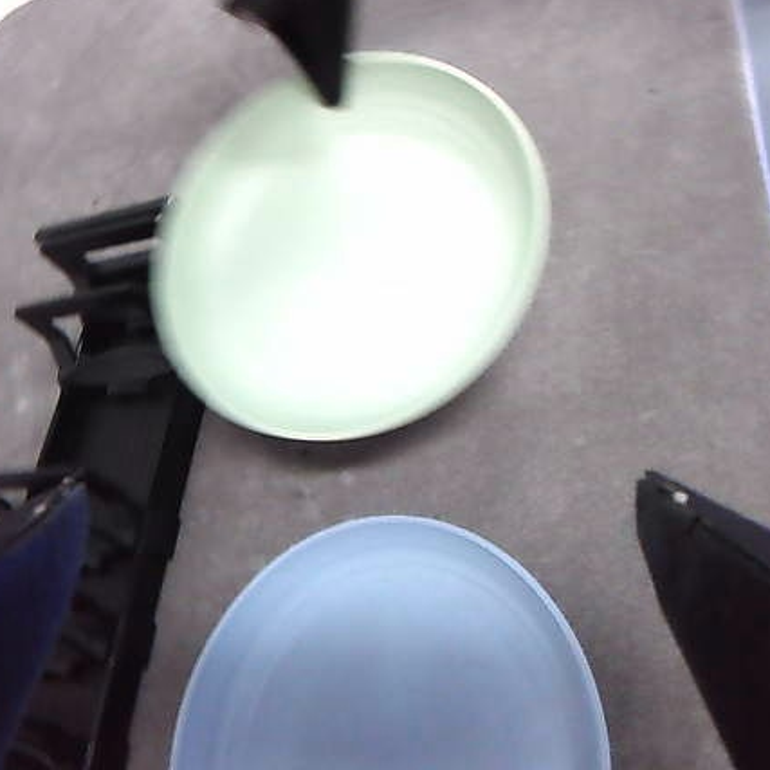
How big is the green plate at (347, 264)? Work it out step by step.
Real size ≈ 21.3 cm
Edge pixels: (156, 317), (544, 182)
Size in the image = √((544 − 156)² + (317 − 182)²) = 411 px
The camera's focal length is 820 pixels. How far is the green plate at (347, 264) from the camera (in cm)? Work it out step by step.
Depth = focal length × real size / size in the image = 820 × 21.3 / 411 = 42.5 cm
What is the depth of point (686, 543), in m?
0.11
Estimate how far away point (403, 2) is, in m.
0.62
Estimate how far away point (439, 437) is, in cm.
42.1
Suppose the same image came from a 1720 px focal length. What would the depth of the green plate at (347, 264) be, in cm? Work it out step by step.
Depth = focal length × real size / size in the image = 1720 × 21.3 / 411 = 89.1 cm
